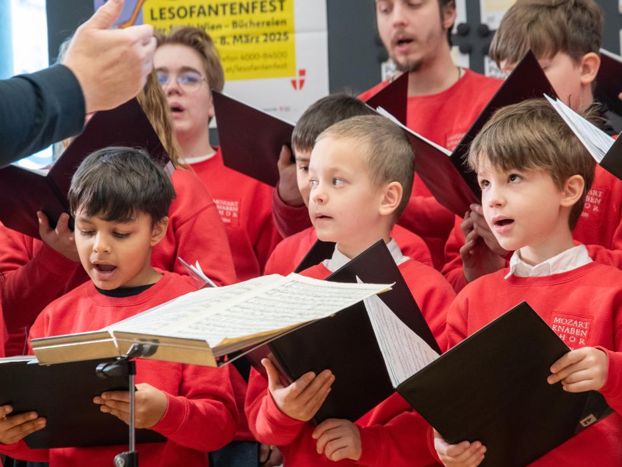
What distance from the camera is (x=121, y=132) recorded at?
4.86 metres

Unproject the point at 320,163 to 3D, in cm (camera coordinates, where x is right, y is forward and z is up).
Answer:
(2, 433, 17)

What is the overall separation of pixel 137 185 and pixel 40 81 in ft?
4.60

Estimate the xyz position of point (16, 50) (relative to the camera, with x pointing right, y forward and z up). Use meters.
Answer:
(-1.42, 8.53, 0.88)

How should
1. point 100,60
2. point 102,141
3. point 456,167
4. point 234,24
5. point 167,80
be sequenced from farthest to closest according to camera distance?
1. point 234,24
2. point 167,80
3. point 102,141
4. point 456,167
5. point 100,60

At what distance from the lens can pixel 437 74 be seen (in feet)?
19.9

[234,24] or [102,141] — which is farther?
[234,24]

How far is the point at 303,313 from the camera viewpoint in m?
2.56

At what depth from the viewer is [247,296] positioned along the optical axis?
287 cm

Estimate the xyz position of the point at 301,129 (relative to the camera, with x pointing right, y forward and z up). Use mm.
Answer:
(-26, 4914, 286)

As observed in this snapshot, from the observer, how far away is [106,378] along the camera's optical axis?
3039 millimetres

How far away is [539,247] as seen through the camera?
3714 millimetres

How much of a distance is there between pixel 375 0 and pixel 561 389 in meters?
3.84

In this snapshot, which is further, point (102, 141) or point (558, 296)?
point (102, 141)

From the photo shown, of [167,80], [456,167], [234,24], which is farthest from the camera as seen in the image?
[234,24]

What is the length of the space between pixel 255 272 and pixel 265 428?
194 centimetres

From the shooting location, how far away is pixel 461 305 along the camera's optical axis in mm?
3734

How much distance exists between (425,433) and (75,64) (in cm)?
118

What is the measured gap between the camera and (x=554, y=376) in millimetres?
3009

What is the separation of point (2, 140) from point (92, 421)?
3.87 feet

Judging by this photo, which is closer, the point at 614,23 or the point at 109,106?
the point at 109,106

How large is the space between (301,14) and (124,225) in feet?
11.6

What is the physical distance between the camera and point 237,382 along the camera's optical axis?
15.8 ft
